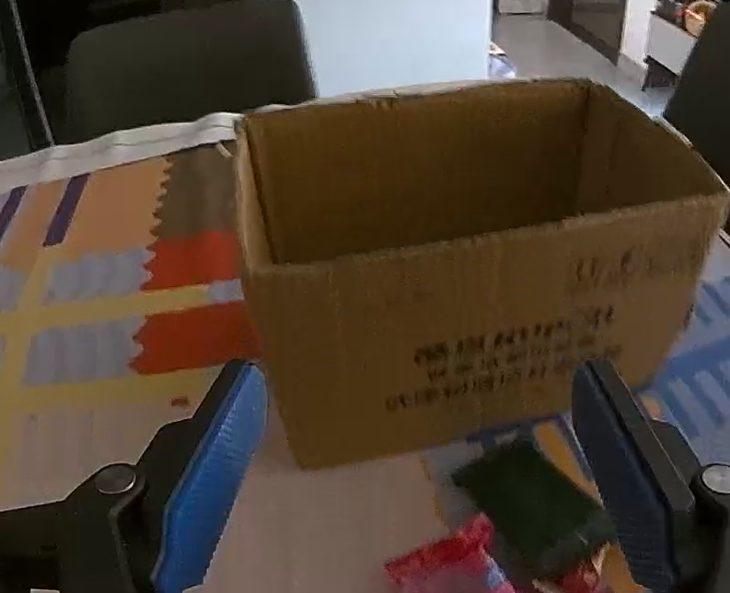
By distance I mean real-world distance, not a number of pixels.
What is the distance between the point at 438,350 and the point at 42,215, measured point to point?
=> about 485 mm
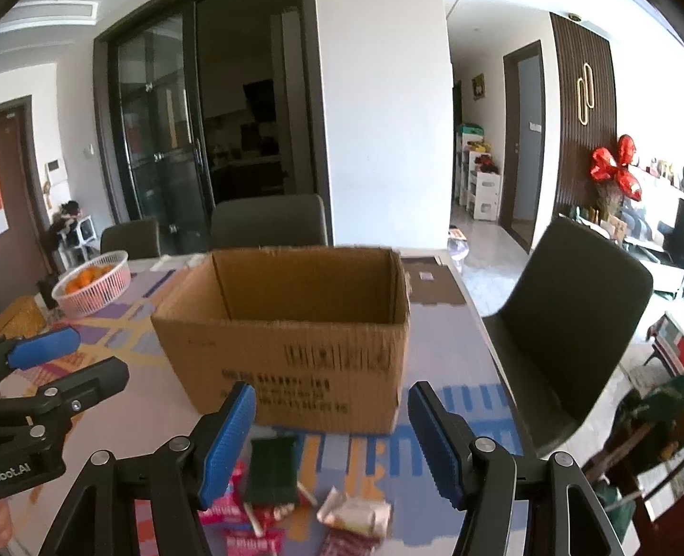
What is the distance between the point at 431,145 and the point at 244,420, measured point to point?
=> about 1406 mm
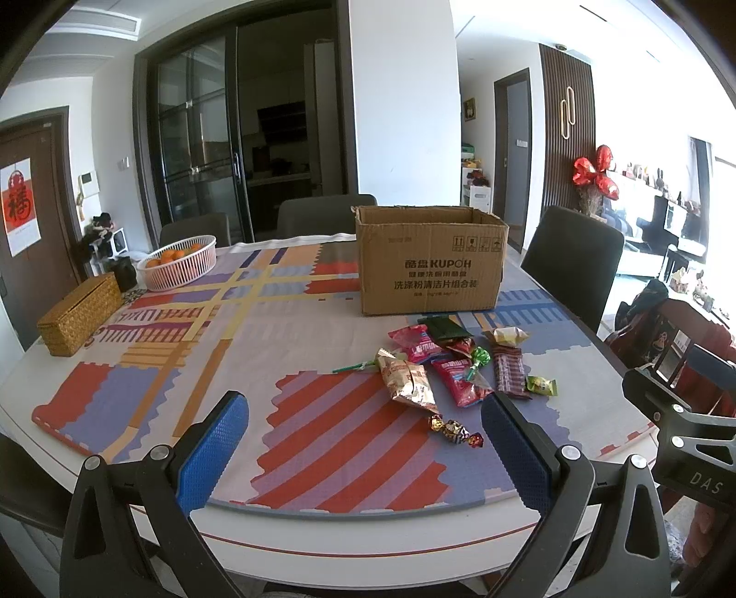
What is the distance between the point at 306,81 and the point at 357,119, measured point to point?
=> about 544 mm
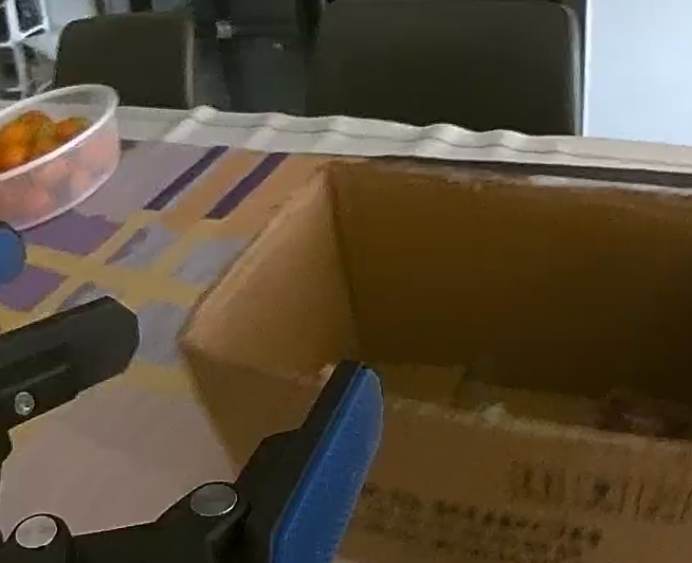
What is the distance between the point at 18,51 and the point at 96,0, measured point to point?
=> about 355 mm
